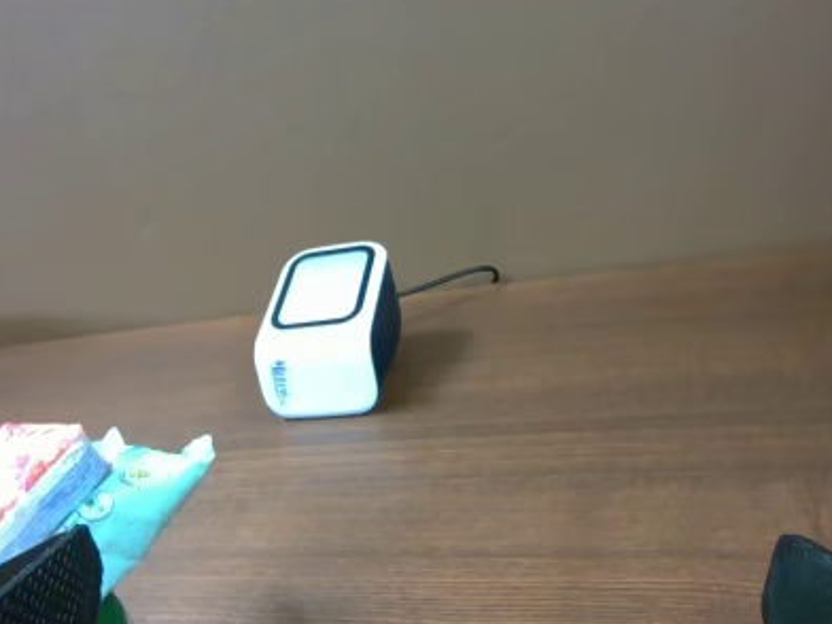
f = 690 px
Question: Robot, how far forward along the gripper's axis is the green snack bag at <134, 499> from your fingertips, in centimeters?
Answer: 13.5 centimeters or so.

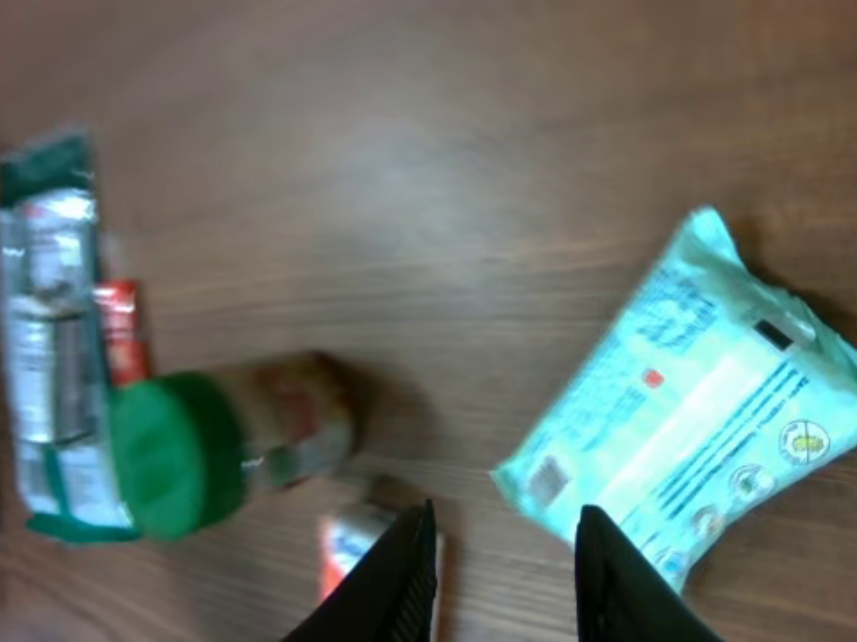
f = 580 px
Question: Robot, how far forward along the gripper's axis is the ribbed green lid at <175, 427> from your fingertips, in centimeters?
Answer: 11.0 centimeters or so.

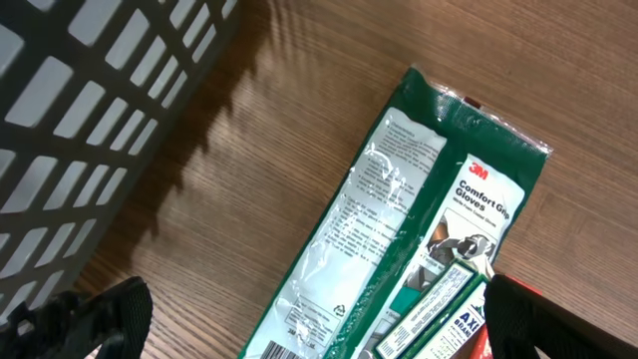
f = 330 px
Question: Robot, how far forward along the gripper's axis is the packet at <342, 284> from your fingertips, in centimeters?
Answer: 10.4 centimeters or so.

